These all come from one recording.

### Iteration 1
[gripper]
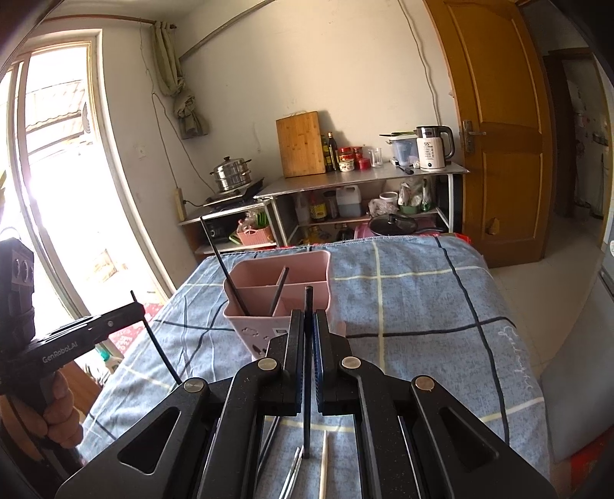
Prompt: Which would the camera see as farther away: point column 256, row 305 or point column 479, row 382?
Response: Point column 256, row 305


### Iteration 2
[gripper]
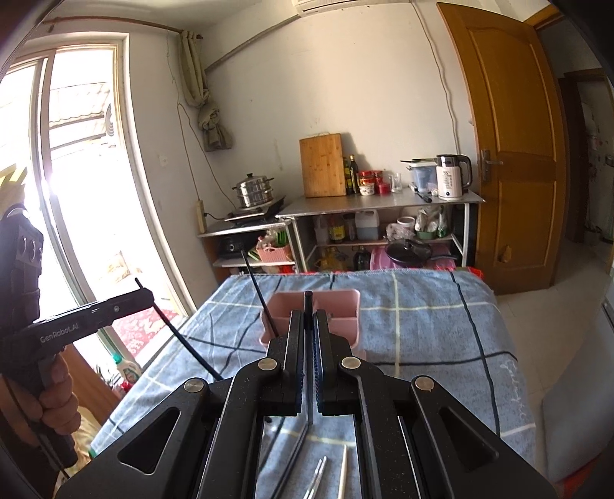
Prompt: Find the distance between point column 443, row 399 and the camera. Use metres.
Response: 0.05 m

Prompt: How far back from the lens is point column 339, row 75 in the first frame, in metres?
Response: 1.22 m

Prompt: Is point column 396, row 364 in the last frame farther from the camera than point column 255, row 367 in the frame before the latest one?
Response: Yes

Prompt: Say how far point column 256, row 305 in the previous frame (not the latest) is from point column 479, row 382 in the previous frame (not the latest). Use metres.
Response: 0.33 m

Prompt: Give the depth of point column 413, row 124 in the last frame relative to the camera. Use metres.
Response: 1.29 m

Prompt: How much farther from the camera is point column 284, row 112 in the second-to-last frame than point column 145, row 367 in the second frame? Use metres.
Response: 0.29 m

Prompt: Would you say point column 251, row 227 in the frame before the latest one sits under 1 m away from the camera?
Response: No

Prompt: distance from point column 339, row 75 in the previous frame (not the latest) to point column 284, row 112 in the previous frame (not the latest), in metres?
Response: 0.48 m

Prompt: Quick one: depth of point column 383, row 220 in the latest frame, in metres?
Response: 1.61 m

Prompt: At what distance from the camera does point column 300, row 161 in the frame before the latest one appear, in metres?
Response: 1.54 m

